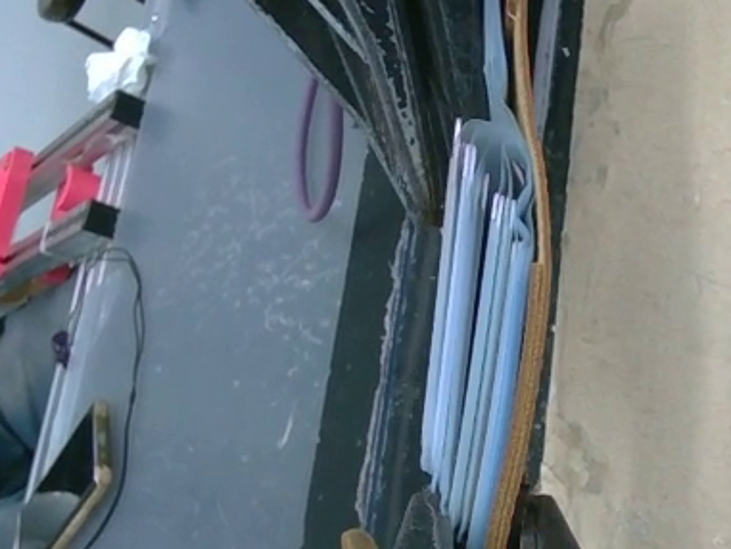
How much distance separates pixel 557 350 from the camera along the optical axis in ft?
1.032

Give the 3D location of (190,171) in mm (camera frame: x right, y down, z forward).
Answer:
(-131, -78, 681)

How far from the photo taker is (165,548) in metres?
0.526

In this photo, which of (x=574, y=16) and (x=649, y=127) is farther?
(x=574, y=16)

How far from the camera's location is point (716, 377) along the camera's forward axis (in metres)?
0.251

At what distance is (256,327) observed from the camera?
1.678 ft

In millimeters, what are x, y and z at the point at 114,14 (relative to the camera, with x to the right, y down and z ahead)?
(-706, -743, 2593)

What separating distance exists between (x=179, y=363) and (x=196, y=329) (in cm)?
2.9

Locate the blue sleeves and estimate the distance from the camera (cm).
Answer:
(478,323), 13.0 cm

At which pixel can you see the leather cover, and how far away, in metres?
(538, 300), 0.125 metres

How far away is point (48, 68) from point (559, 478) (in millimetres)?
2763

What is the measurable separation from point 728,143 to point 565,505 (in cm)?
14.0

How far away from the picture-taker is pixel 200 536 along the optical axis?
19.42 inches

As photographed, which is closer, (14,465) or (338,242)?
(338,242)

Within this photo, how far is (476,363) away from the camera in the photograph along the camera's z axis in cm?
12.7

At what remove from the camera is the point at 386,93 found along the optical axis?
6.78 inches

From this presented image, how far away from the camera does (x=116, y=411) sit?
0.660m

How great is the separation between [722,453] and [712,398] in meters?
0.019
